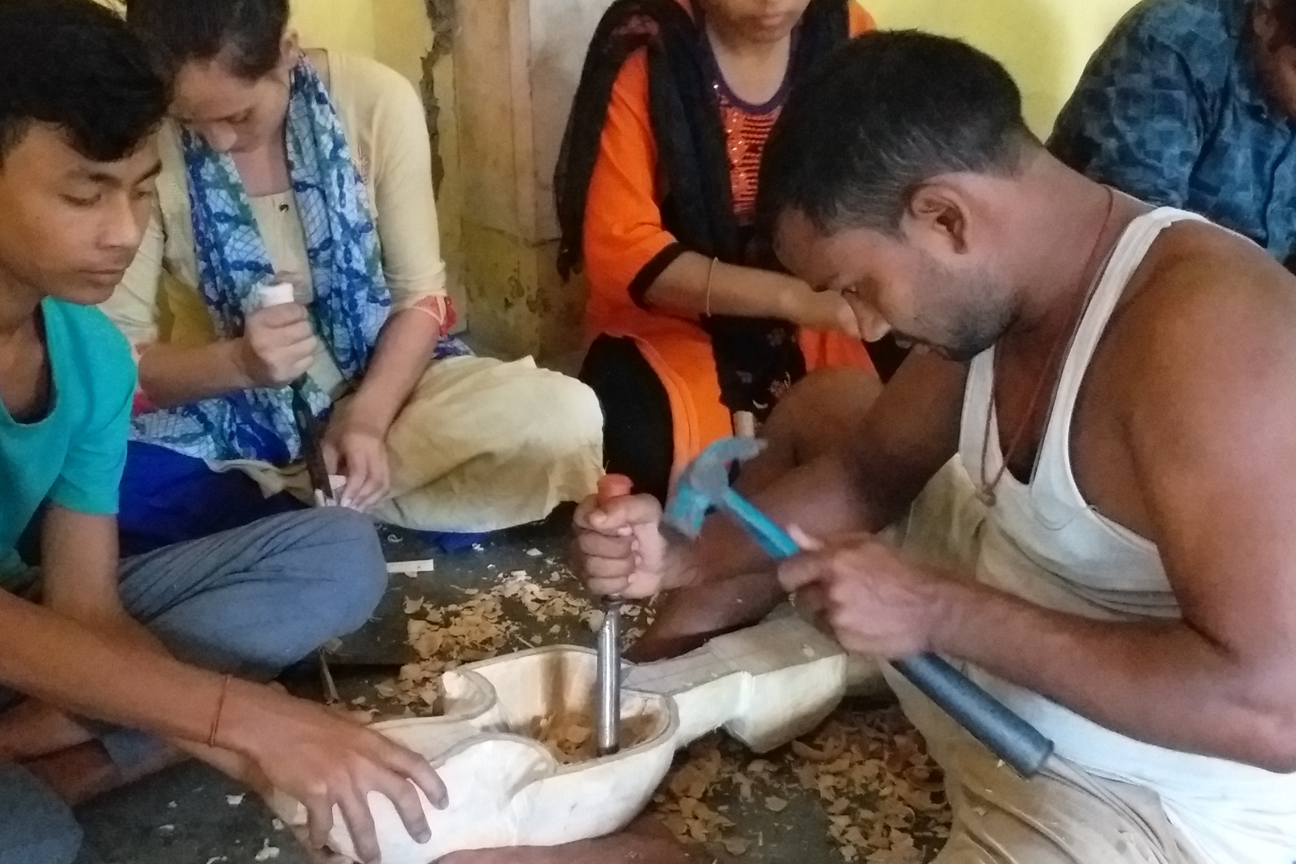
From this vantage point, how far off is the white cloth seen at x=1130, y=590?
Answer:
About 1.46 meters
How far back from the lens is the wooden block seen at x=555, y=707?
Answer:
About 1.69 meters
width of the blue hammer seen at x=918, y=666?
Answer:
About 0.11 meters
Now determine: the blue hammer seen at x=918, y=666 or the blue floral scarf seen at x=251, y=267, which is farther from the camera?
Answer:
The blue floral scarf
